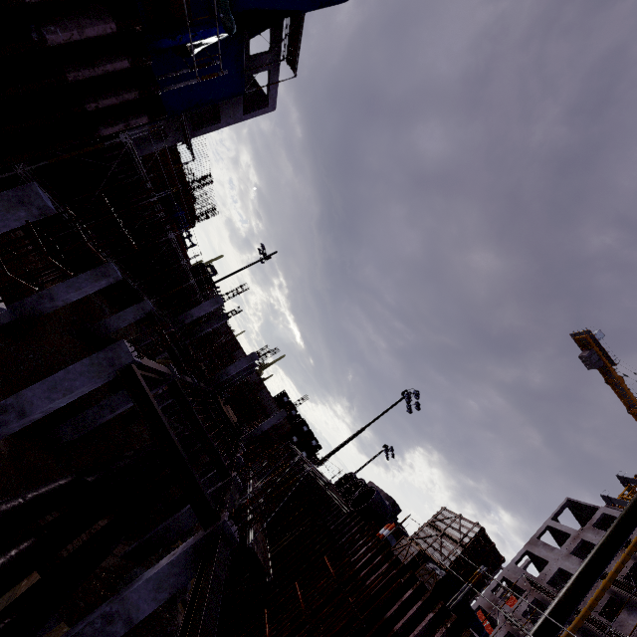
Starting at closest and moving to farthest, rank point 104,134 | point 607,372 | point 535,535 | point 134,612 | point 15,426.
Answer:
point 104,134
point 134,612
point 15,426
point 535,535
point 607,372

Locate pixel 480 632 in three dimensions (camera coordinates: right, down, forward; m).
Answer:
(4.63, 9.00, 9.12)

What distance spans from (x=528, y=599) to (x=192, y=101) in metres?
49.9

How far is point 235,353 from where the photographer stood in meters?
54.3

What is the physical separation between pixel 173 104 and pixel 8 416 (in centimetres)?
1818

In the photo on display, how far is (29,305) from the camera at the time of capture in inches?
481

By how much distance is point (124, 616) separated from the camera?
663 centimetres

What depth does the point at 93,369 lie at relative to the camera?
7.67 m

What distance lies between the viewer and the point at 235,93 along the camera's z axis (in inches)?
779

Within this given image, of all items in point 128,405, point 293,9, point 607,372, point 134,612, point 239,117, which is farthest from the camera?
point 607,372

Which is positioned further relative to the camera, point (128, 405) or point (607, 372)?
point (607, 372)

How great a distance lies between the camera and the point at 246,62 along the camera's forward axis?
2041 centimetres

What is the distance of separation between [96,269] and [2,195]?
5006mm

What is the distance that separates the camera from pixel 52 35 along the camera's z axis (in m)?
4.12

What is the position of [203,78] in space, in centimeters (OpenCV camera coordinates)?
(-219, -459, 608)

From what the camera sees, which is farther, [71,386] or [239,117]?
[239,117]

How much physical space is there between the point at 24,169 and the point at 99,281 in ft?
15.1

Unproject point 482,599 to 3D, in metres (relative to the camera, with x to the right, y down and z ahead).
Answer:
(17.14, 29.44, 33.34)

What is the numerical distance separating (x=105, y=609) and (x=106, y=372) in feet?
16.1

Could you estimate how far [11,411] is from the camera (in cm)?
713

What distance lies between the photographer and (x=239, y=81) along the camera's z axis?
19234 mm

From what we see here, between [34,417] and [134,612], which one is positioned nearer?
[134,612]

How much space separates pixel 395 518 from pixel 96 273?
73.2 ft
